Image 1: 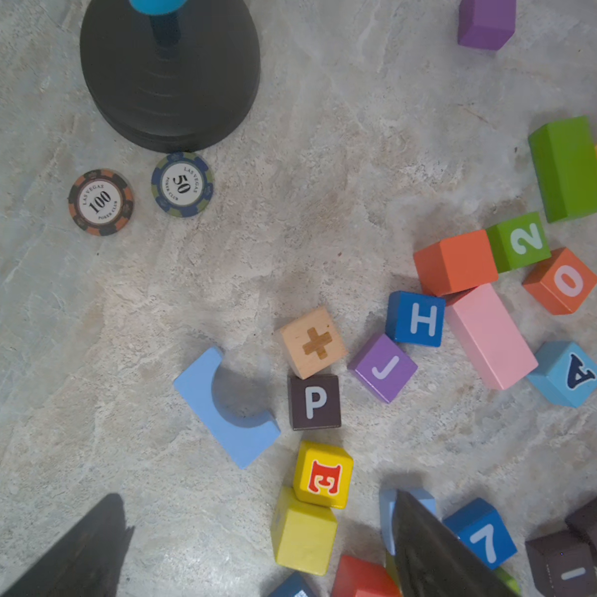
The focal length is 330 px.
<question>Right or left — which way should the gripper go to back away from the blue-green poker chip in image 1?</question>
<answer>right</answer>
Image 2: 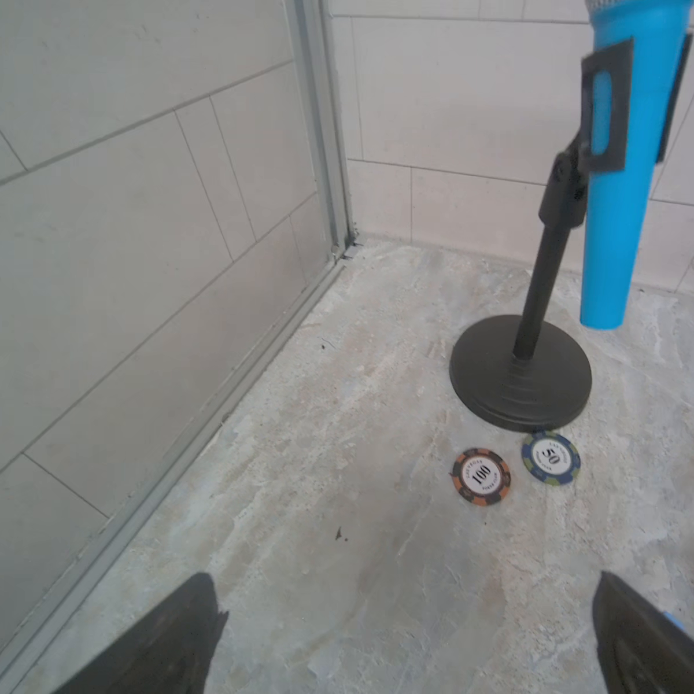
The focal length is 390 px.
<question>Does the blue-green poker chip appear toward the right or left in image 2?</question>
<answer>right</answer>
